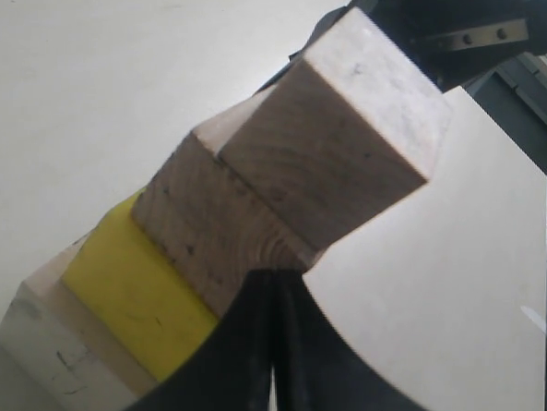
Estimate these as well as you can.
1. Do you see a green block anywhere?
nope
2. Could you figure out which of the point at (375,86) and the light-brown cube located at (211,235) is farther away?
the light-brown cube located at (211,235)
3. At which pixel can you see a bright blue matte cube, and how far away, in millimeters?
no bright blue matte cube in this image
4. closest to cam between the point at (193,95) and the point at (10,36)?
the point at (10,36)
